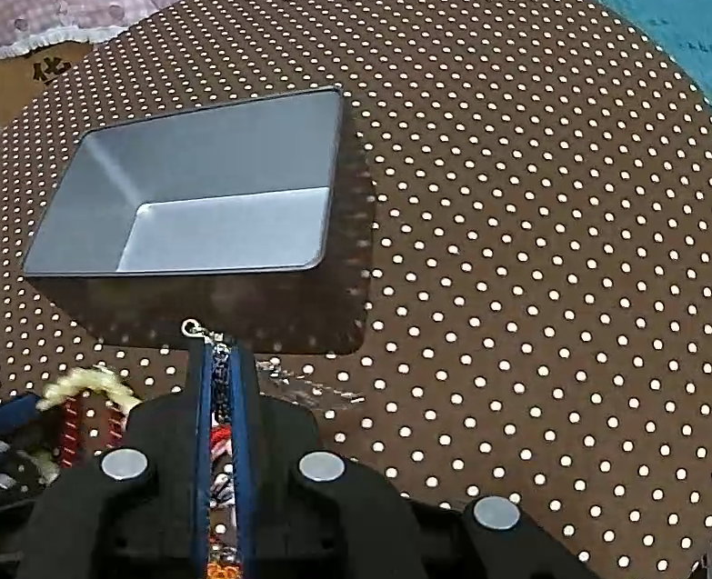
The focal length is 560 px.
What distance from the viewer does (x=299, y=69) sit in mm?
353

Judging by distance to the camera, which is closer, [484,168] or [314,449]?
[314,449]

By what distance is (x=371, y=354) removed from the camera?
242 mm

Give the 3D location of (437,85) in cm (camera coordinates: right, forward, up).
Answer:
(5.2, 31.6, 11.7)

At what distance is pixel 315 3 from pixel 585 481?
37.3cm

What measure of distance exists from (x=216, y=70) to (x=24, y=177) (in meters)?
0.173

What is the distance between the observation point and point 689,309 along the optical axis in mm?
214

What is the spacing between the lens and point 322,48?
0.361 metres

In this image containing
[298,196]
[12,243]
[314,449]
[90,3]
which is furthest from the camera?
[90,3]

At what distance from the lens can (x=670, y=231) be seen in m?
0.234

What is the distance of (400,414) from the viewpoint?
225 millimetres

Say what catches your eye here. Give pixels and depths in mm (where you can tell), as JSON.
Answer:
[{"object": "cardboard box", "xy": [24, 78], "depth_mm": 969}, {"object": "thin silver chain", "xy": [209, 336]}]

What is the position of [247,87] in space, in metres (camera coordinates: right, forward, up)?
(-0.070, 0.357, 0.136)

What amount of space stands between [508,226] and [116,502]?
0.223 m

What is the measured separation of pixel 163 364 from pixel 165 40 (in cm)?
30.2

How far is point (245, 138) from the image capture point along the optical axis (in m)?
0.261

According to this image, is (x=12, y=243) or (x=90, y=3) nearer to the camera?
(x=12, y=243)

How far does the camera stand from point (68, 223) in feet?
0.828
